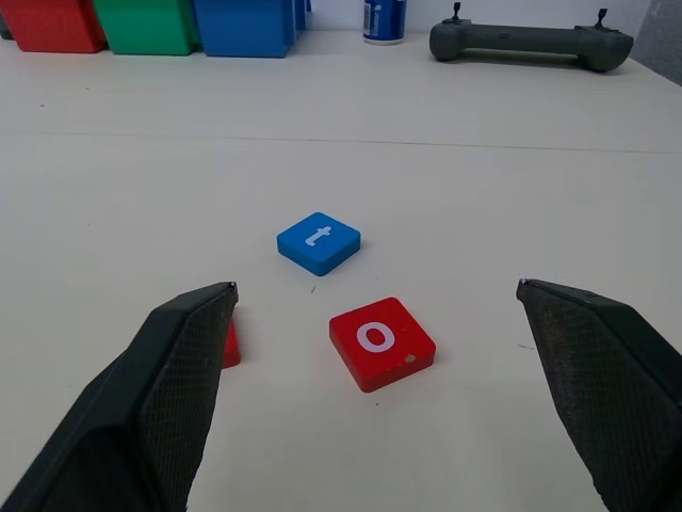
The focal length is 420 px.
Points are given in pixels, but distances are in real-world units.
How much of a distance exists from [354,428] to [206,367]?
0.079 m

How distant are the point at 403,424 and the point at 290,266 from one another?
0.316 ft

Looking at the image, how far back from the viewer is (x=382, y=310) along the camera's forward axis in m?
0.170

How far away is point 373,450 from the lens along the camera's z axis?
0.137m

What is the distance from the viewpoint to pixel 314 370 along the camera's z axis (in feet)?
0.535

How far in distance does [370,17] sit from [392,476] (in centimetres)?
58.2

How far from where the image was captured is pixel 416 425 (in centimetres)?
14.4

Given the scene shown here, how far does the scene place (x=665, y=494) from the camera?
62mm

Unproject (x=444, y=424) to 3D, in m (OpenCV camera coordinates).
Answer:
(0.037, 0.058, 0.143)

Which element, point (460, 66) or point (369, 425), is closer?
point (369, 425)

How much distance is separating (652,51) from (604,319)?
784 millimetres

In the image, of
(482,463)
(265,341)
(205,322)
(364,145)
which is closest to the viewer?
(205,322)

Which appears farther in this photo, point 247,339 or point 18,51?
point 18,51

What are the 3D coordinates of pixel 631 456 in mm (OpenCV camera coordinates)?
(46, 31, 64)

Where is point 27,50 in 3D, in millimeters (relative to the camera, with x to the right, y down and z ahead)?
(-392, -259, 524)

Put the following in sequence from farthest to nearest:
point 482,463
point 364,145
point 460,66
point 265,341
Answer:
point 460,66, point 364,145, point 265,341, point 482,463

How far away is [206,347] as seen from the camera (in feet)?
0.268

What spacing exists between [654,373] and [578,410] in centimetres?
2.1

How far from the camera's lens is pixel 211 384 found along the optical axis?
8.5 cm

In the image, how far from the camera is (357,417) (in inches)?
5.78

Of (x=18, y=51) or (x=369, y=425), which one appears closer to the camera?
(x=369, y=425)

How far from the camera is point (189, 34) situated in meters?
0.515
